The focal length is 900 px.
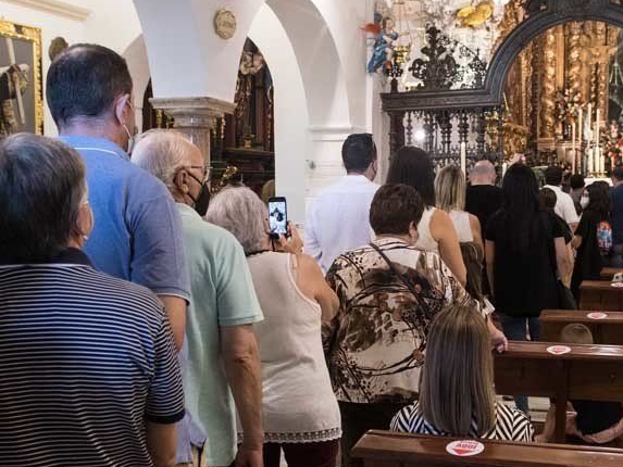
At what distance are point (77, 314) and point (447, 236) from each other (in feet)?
8.99

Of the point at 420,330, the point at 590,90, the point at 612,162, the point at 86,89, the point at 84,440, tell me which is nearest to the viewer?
the point at 84,440

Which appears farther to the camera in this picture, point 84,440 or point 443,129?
point 443,129

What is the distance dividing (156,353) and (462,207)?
3.91 m

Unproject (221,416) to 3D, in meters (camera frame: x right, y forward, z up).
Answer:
(-0.26, 2.64, -0.53)

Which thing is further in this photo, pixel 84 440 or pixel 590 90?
pixel 590 90

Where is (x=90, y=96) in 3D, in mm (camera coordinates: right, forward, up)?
(-541, 2237, 338)

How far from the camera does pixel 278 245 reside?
3148 mm

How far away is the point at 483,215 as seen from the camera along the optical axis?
6624 mm

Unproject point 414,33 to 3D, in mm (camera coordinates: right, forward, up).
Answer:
(1403, 12125, 2723)

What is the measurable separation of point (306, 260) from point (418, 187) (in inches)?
65.0

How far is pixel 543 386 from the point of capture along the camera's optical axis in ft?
14.4

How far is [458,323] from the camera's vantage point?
2613mm

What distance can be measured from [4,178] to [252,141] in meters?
14.4

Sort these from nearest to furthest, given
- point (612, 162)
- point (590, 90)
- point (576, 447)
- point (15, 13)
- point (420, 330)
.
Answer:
1. point (576, 447)
2. point (420, 330)
3. point (15, 13)
4. point (612, 162)
5. point (590, 90)

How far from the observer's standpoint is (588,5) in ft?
35.1

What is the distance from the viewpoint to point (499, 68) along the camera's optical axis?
1117cm

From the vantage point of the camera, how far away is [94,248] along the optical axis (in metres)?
2.19

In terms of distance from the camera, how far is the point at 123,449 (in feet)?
5.96

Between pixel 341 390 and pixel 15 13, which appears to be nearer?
pixel 341 390

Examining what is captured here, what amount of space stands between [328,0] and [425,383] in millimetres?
8860

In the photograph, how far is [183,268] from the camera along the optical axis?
7.33 feet

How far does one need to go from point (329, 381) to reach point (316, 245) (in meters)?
1.64
